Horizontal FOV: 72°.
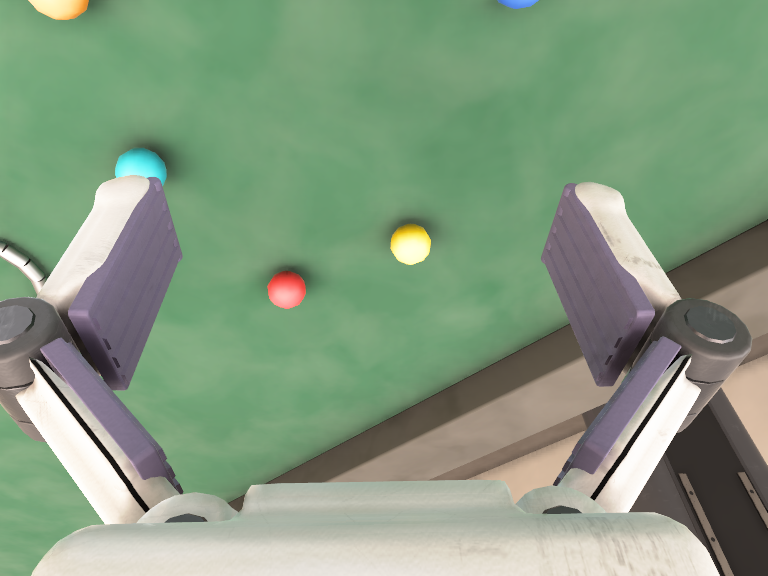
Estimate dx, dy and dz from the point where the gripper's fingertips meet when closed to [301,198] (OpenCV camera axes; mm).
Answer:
(-30, -20, 89)

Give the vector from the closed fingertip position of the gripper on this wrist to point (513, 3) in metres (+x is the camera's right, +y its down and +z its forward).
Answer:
(0.044, -0.068, 0.024)

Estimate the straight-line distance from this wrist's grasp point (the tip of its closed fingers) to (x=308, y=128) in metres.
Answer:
0.083

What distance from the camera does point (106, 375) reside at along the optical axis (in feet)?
0.344

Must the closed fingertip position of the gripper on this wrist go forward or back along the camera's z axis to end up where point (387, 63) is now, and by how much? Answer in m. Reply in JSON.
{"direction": "forward", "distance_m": 0.050}

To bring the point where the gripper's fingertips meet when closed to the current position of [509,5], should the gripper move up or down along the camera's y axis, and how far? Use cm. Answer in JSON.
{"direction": "up", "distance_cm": 6.8}

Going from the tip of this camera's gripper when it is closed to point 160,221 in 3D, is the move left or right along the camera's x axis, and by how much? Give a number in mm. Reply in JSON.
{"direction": "left", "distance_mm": 48}

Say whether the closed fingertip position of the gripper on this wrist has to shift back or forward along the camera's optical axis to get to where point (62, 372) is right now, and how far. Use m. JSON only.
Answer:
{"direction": "back", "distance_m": 0.052}

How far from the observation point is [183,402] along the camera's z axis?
1.073 feet

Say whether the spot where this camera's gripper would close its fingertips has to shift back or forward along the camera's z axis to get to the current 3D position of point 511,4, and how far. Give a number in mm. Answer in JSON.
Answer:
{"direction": "forward", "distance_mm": 25}

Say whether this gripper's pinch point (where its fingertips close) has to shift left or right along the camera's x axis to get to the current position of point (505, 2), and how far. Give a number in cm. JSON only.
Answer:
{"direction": "right", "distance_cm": 4.1}

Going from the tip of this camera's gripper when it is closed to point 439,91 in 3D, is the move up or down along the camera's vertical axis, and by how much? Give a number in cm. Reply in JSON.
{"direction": "up", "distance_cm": 5.4}

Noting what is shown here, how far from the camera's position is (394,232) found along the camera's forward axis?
233 mm

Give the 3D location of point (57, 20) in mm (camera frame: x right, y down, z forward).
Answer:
(-106, -87, 171)

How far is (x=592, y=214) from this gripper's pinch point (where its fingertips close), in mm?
54

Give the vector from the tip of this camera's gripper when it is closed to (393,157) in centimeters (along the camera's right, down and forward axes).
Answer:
(0.8, -3.5, 7.7)

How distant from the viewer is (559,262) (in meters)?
0.132
